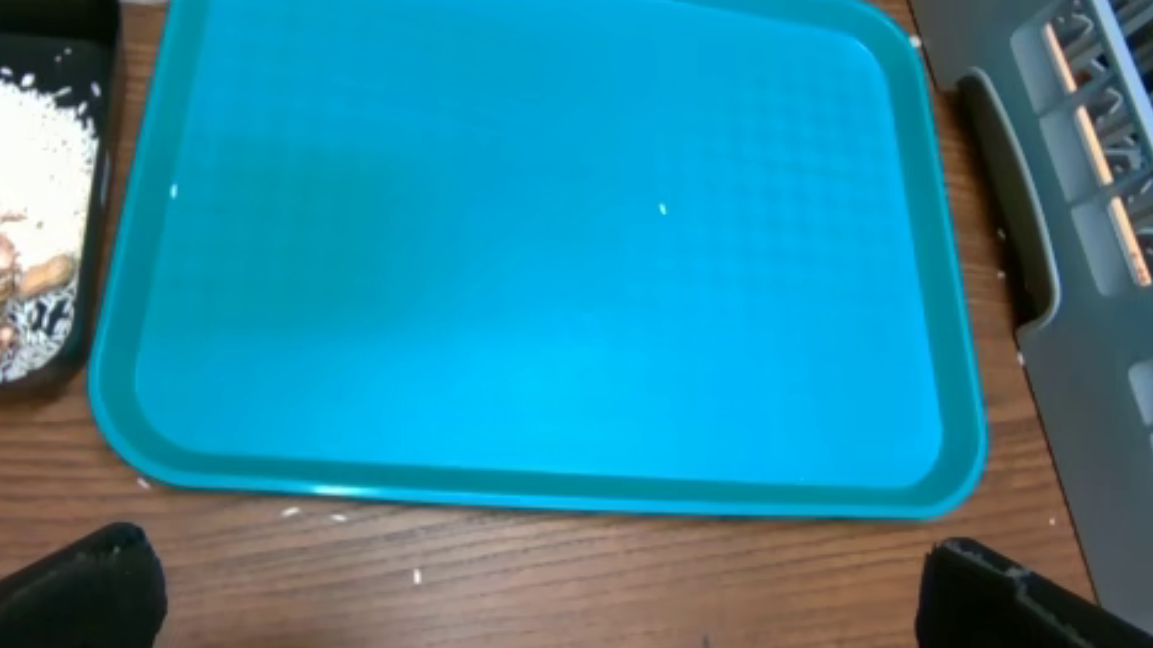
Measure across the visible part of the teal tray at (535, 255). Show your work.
True size ≈ 41.0 cm
Edge pixels: (131, 183), (952, 234)
Size in the image = √((952 − 131)² + (234 − 183)²) = 823 px
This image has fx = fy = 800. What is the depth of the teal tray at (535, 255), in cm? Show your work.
Distance = focal length × true size ÷ size in the image = 800 × 41.0 ÷ 823 = 39.9 cm
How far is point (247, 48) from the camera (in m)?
0.389
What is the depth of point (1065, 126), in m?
0.409
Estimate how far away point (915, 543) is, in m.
0.385
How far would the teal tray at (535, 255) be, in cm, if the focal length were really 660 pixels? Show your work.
Distance = focal length × true size ÷ size in the image = 660 × 41.0 ÷ 823 = 32.9 cm
